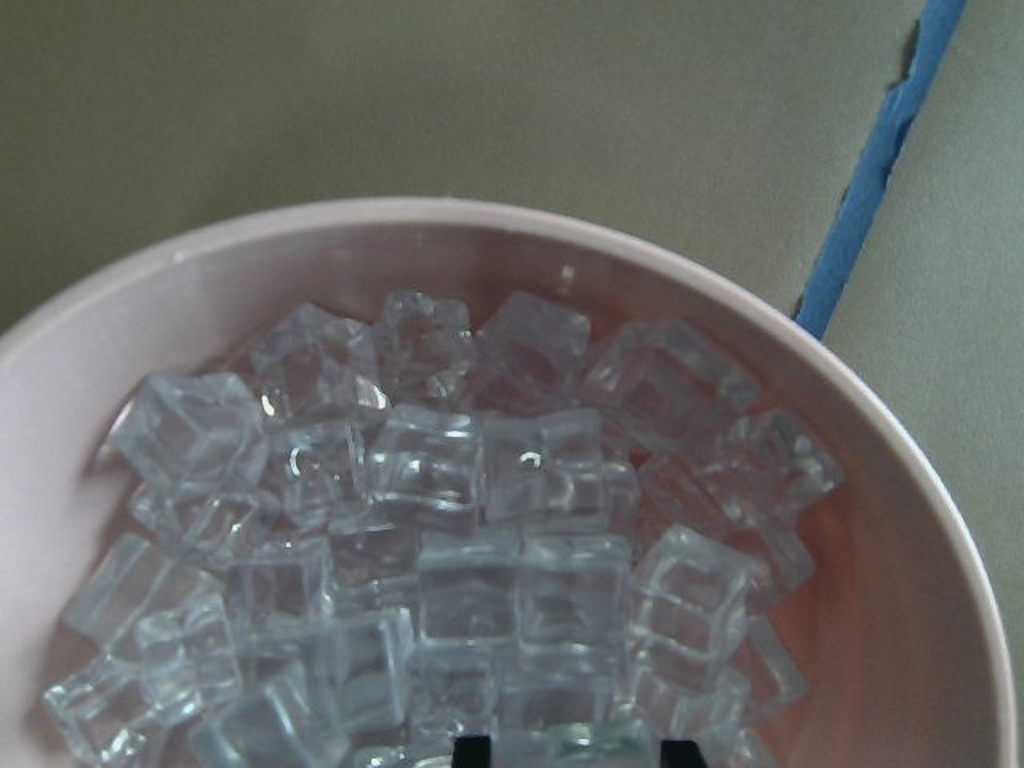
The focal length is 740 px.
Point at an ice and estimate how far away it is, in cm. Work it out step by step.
Location: (189, 431)
Opposite edges: (111, 436), (263, 432)
Apparent span = √((263 - 111)² + (436 - 432)²) = 152 px
Real span ≈ 3.1 cm
Depth = focal length × real span / apparent span = 740 × 3.1 / 152 = 15.1 cm
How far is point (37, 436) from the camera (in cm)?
13.7
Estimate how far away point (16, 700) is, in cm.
15.9
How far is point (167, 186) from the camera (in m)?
0.203
